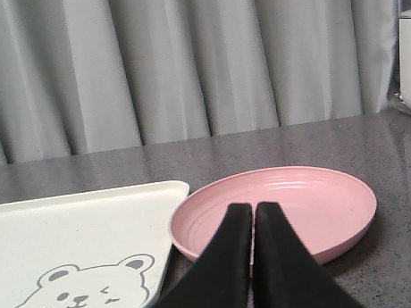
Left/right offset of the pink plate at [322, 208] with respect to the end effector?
3 inches right.

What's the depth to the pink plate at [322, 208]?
Roughly 18 inches.

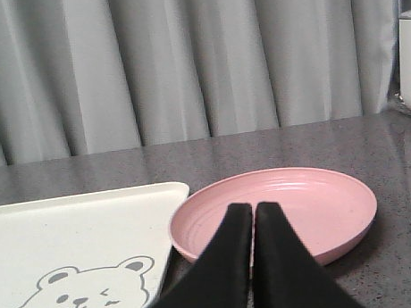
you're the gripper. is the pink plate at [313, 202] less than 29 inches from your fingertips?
Yep.

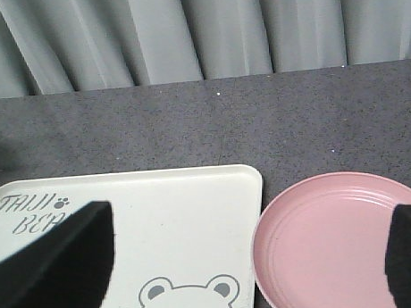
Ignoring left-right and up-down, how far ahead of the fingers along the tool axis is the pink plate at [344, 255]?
Roughly 11 inches.

